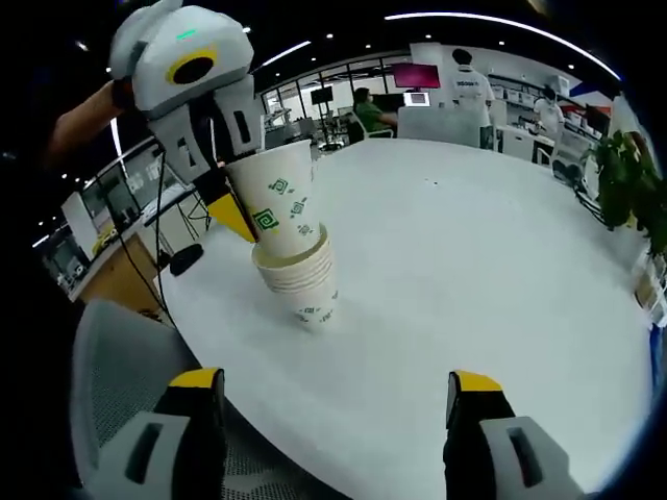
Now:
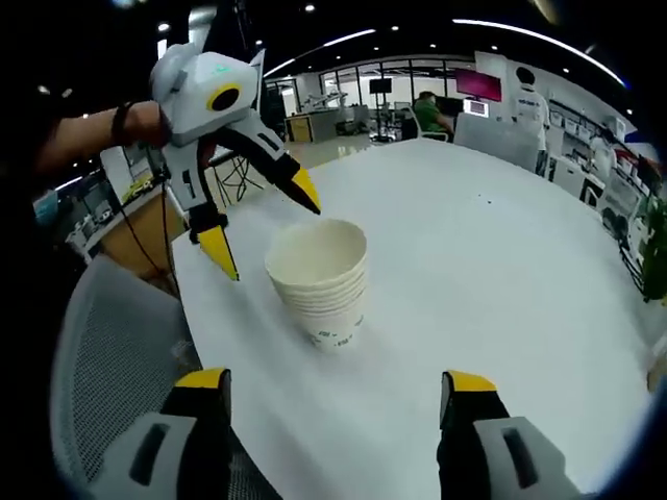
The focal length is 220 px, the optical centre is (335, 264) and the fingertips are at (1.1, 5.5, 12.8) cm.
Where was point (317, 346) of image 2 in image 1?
[303, 325]
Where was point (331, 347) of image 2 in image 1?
[317, 323]
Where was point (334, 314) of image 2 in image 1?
[313, 286]
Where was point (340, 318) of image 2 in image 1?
[319, 289]
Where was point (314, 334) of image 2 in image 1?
[299, 313]
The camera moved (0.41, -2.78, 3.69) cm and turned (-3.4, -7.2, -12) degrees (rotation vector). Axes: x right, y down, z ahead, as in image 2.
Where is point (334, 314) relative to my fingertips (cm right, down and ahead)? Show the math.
In image 1: (313, 286)
Lens distortion: small
Without the rotation = (313, 286) rotated by (3.4, 7.2, 12) degrees = (338, 271)
Disparity in y = 271 - 314 = -43 px
Pixels from centre = 271 - 264 = 7 px
Depth = (focal length * move down - pixels from centre * move ahead) / disparity = (220 * (-2.78) - 7 * 3.69) / (-43) = (-611.6 - 25.83) / (-43) = -637.43 / (-43) = 14.8 cm
Right of the camera = (x - centre x) * depth / focal length = (334 - 335) * 14.8 / 220 = -0.1 cm
Down from the camera = (y - centre y) * depth / focal length = (314 - 264) * 14.8 / 220 = 3.4 cm
From the fingertips = (right, down, depth) - fingertips = (-0.1, 3.4, 14.8) - (1.1, 5.5, 12.8) = (-1.2, -2.1, 2.0) cm
Between the fingers? no
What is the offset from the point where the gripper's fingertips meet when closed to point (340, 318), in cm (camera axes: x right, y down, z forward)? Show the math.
In image 1: (319, 289)
Lens distortion: small
Without the rotation = (319, 289) rotated by (3.4, 7.2, 12) degrees = (343, 275)
Disparity in y = 275 - 318 = -43 px
Pixels from centre = 275 - 264 = 11 px
Depth = (focal length * move down - pixels from centre * move ahead) / disparity = (220 * (-2.78) - 11 * 3.69) / (-43) = (-611.6 - 40.59) / (-43) = -652.19 / (-43) = 15.2 cm
Right of the camera = (x - centre x) * depth / focal length = (340 - 335) * 15.2 / 220 = 0.3 cm
Down from the camera = (y - centre y) * depth / focal length = (318 - 264) * 15.2 / 220 = 3.7 cm
From the fingertips = (right, down, depth) - fingertips = (0.3, 3.7, 15.2) - (1.1, 5.5, 12.8) = (-0.8, -1.8, 2.4) cm
Between the fingers? no
